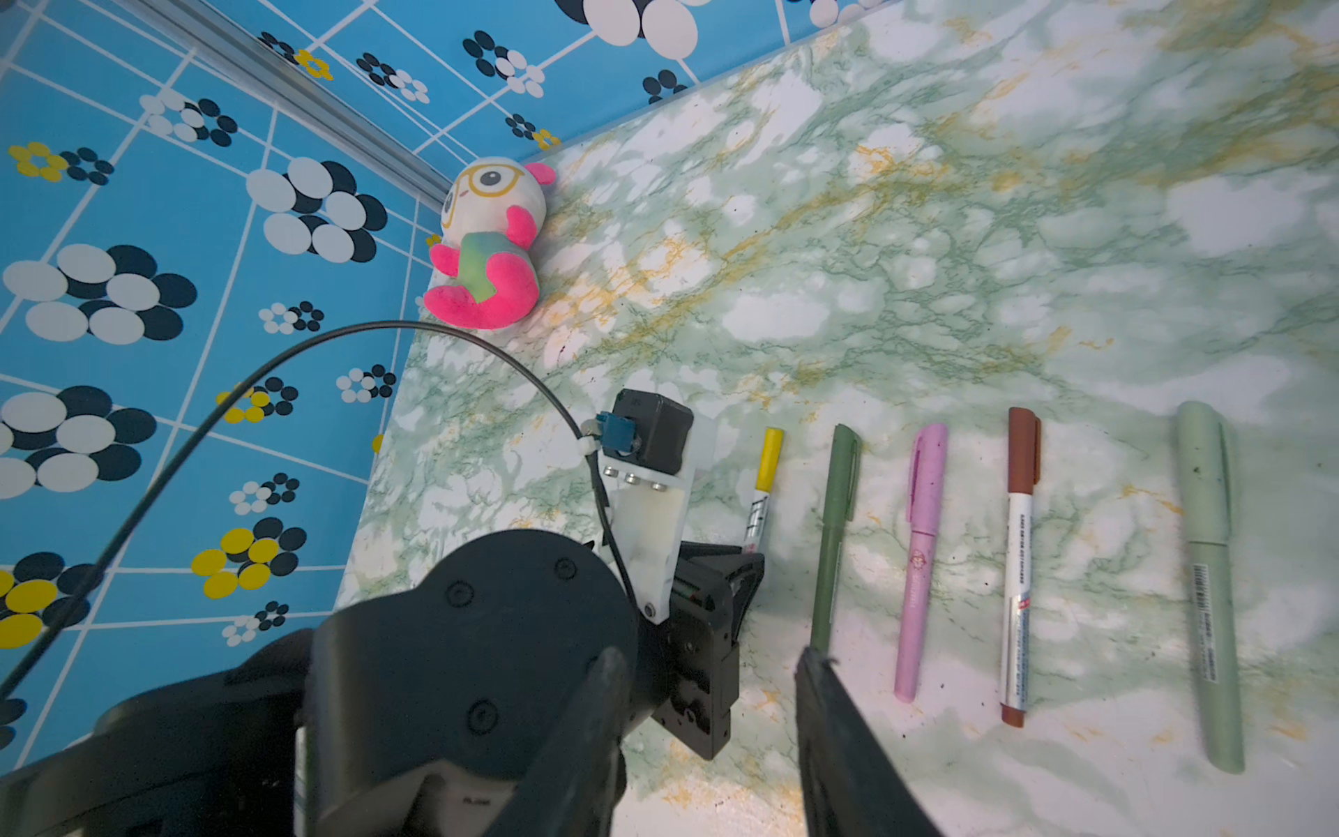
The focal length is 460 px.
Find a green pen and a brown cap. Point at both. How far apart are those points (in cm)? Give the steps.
Green pen: pixel (1201, 428), depth ≈ 20.2 cm
Brown cap: pixel (1025, 425), depth ≈ 23.8 cm
Gap across the image ≈ 5.3 cm
Depth gap = 23.8 - 20.2 = 3.6 cm
Distance = √(gap across the image² + depth gap²) = √(5.3² + 3.6²) = 6.4 cm
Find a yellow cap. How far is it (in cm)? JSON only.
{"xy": [774, 437], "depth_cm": 31.4}
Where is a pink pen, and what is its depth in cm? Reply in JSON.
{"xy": [932, 443], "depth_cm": 25.8}
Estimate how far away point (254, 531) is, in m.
0.57
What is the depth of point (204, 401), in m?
0.53
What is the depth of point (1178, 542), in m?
0.21
